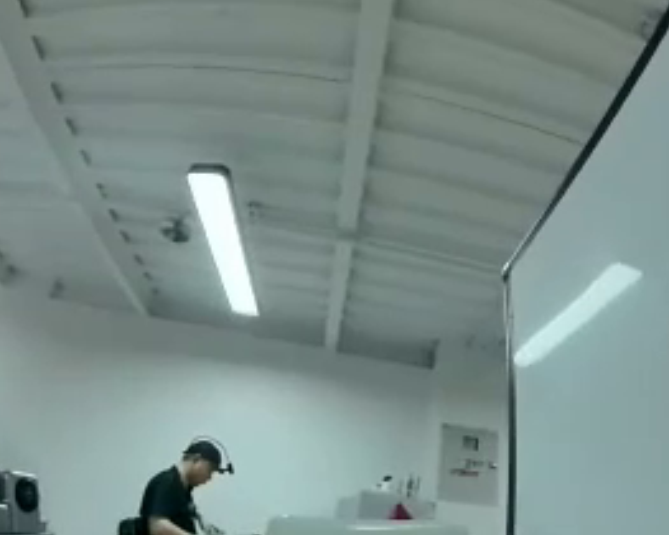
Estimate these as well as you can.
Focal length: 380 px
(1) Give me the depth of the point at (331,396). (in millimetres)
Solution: About 2935 mm from the camera.
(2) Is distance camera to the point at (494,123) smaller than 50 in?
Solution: nope
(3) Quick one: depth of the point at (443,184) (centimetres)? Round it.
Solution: It's 197 cm away.
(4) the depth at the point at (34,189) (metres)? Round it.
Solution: Maybe 2.48 m.
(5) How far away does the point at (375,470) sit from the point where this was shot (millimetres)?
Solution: Looks like 2577 mm.
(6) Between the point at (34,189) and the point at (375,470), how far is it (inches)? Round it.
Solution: Close to 127 in.
